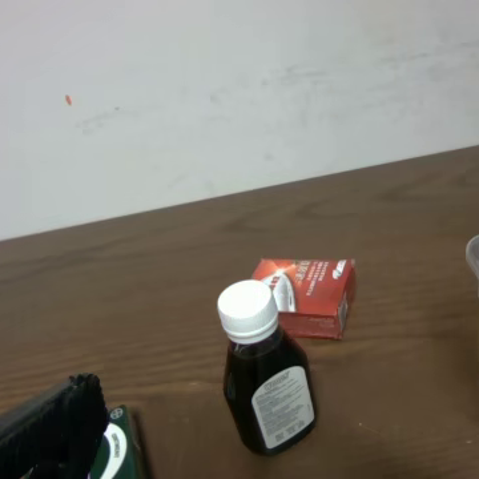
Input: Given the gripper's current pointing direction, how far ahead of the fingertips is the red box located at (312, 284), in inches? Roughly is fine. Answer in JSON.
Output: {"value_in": 9}
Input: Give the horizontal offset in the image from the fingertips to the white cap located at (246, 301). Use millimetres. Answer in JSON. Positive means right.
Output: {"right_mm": -26}
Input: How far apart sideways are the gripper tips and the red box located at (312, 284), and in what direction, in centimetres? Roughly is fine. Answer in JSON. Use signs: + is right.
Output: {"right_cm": 1}
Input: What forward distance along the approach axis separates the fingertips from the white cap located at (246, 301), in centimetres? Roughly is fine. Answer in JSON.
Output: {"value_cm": 11}
